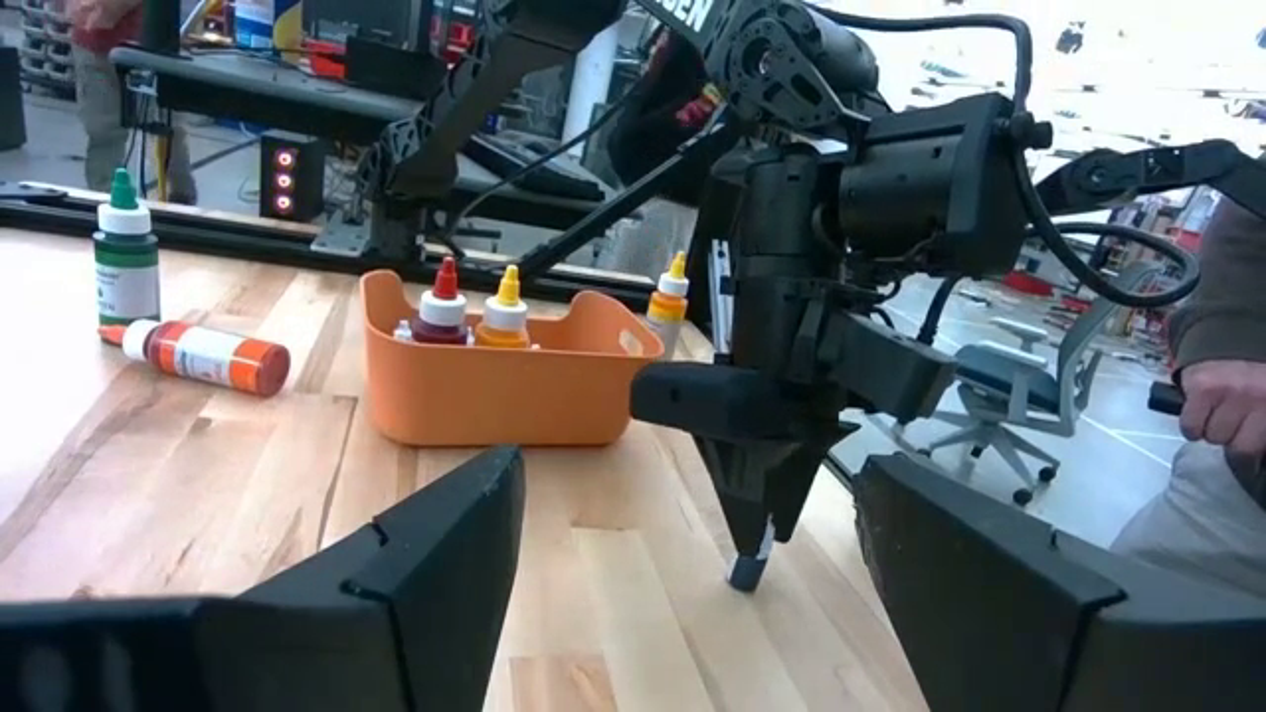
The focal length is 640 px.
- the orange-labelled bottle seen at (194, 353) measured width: 0.033 m
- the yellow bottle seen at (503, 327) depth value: 0.446 m
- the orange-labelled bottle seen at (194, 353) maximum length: 0.140 m
